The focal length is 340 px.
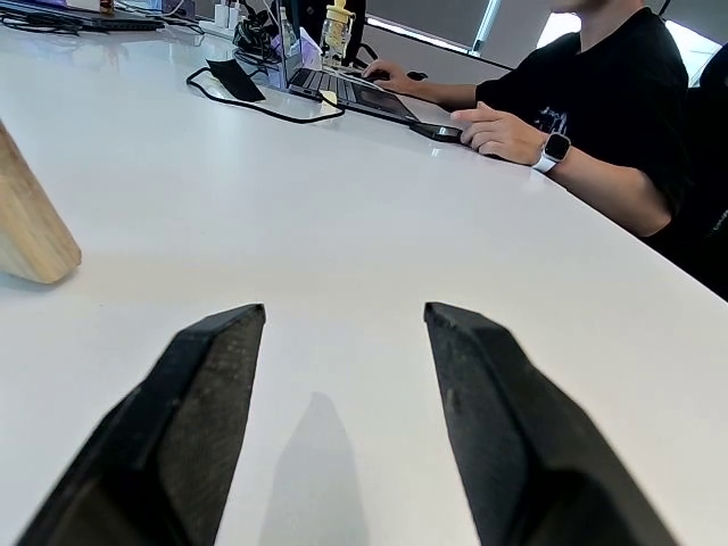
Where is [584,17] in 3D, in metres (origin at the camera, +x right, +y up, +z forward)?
(0.450, 0.547, 0.681)

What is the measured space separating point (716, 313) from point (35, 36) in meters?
0.84

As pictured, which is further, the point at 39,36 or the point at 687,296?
the point at 39,36

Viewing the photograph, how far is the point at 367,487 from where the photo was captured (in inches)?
4.22

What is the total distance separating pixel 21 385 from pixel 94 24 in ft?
2.45

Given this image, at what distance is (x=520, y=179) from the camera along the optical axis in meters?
0.52

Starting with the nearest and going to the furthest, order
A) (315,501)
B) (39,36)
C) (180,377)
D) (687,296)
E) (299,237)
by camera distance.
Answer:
(180,377), (315,501), (299,237), (687,296), (39,36)

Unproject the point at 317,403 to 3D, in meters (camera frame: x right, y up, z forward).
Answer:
(-0.015, -0.041, 0.126)

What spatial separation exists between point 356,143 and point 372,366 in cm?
34.4

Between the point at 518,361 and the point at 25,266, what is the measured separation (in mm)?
171

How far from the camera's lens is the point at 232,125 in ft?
1.15

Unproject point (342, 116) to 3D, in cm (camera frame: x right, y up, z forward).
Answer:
(-2.4, 27.0, 53.3)

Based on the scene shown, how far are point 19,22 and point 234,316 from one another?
73.9 cm

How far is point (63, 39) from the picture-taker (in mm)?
474

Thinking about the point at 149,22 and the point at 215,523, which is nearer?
the point at 215,523

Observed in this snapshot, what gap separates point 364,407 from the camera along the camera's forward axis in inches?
5.10

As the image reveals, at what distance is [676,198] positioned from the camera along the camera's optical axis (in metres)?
0.53

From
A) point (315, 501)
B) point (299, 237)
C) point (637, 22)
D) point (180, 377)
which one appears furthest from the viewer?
point (637, 22)

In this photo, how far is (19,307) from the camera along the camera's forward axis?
4.93 inches

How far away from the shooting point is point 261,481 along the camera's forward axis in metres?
0.10

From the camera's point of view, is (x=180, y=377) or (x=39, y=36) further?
(x=39, y=36)

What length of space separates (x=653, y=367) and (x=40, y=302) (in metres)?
0.30

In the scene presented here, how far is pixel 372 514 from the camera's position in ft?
0.33
